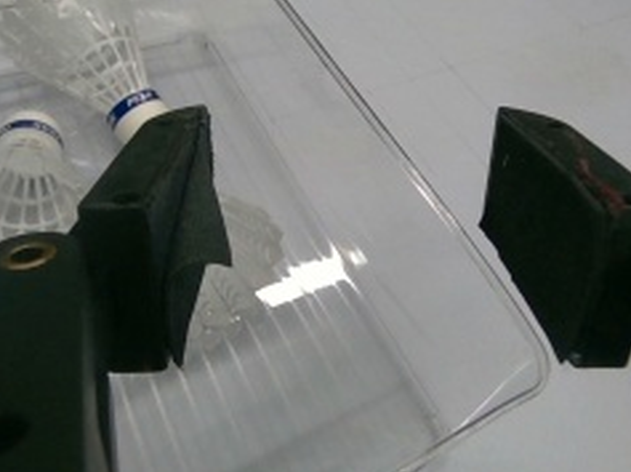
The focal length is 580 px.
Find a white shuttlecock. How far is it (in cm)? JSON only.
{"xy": [70, 36], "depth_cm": 25.0}
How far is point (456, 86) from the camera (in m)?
0.340
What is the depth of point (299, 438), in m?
0.207
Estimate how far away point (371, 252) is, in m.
0.260
